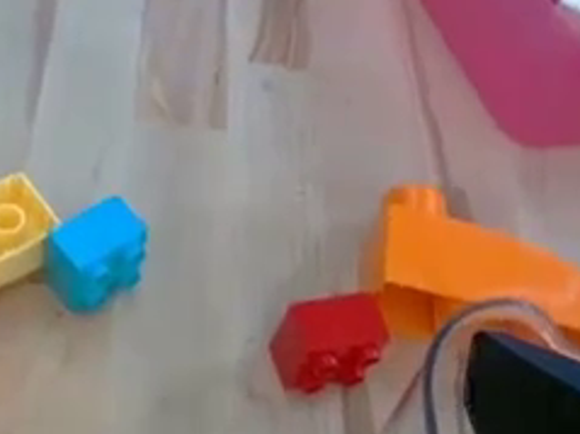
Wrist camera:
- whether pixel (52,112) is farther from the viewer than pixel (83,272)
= Yes
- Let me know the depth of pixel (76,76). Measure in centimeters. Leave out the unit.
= 36.3
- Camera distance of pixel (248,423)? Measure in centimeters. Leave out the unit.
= 28.4
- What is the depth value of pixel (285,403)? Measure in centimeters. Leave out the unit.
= 29.3
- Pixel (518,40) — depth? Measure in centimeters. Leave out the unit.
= 39.1
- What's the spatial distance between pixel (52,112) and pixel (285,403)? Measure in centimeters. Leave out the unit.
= 16.4
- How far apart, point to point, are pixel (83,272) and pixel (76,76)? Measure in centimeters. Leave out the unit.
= 13.0
